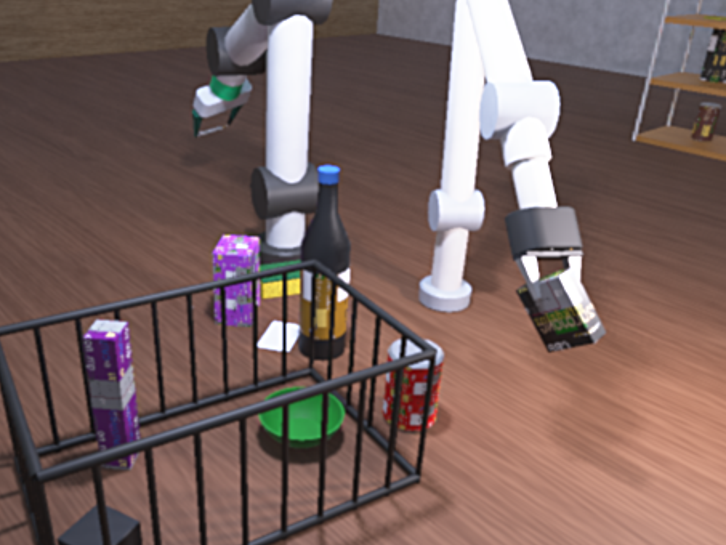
Operator: Are the camera and the point at x=106, y=478 separated by more than 100 centimetres? Write 1 for yes and 0 for no.
Robot: 0
Operator: What's the camera's distance to the point at x=40, y=181 in cm? Tell me briefly.
Robot: Somewhere near 177.0 centimetres.
Operator: Tell me how far into the scene the box at x=87, y=544 sits, measured from the camera. [cm] Tell me briefly.
Robot: Approximately 67.7 centimetres.
Operator: Are the camera and the bottle at x=335, y=255 more than 200 centimetres apart? Write 1 for yes and 0 for no.
Robot: 0
Operator: distance camera the point at x=411, y=127
[cm] Tell me briefly.
Robot: Approximately 251.8 centimetres.
